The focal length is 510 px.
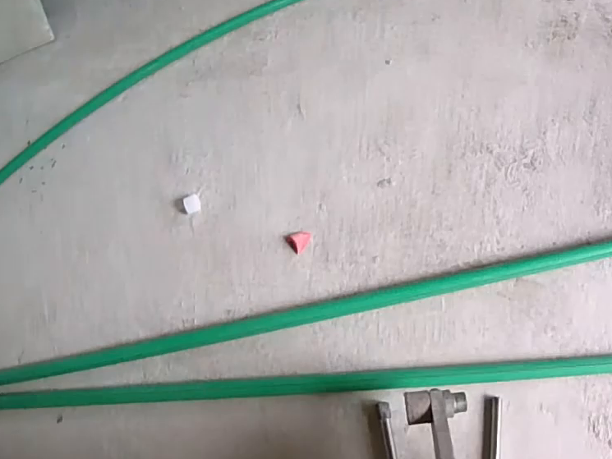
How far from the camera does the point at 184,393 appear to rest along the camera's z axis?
0.70 m

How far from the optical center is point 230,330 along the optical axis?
2.425 feet

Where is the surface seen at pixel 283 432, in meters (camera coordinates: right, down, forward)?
(-0.039, 0.273, 0.656)

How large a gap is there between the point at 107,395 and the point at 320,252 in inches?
15.80

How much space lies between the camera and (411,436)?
24.76 inches

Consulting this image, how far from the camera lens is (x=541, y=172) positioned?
73.5 cm

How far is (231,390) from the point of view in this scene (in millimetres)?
698

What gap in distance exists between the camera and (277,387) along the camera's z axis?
2.251 ft

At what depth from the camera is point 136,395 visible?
28.17 inches

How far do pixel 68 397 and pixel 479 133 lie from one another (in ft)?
2.59

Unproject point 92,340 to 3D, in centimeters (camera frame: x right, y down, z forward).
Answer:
(-36.7, 16.1, 78.1)

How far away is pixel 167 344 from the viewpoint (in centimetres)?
75.8

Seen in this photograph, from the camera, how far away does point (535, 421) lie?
59.7 centimetres

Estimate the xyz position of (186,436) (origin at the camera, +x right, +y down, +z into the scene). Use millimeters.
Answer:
(-186, 284, 677)
